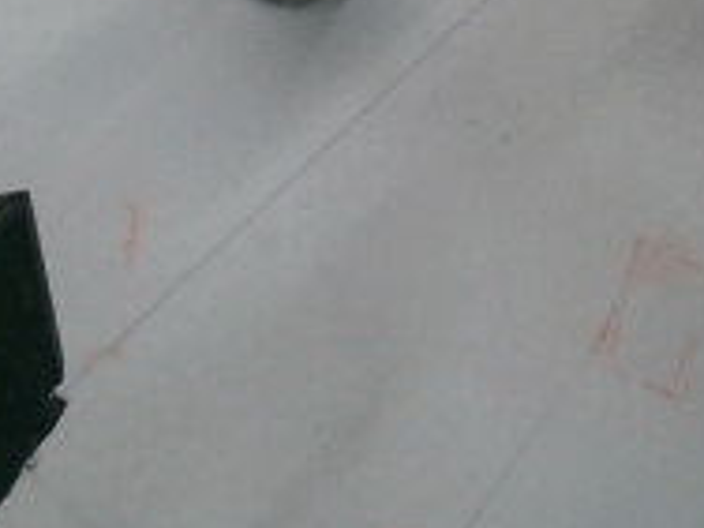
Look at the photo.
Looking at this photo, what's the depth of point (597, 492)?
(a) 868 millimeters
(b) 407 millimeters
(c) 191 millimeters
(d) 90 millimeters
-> (c)
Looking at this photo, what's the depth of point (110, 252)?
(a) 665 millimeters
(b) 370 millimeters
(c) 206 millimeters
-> (c)
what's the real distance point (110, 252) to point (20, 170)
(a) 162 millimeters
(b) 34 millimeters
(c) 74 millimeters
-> (b)
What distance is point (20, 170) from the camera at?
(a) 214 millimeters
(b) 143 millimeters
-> (a)
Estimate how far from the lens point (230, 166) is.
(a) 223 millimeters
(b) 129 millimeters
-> (a)
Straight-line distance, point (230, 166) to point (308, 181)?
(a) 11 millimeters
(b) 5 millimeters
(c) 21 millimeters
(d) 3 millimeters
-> (c)
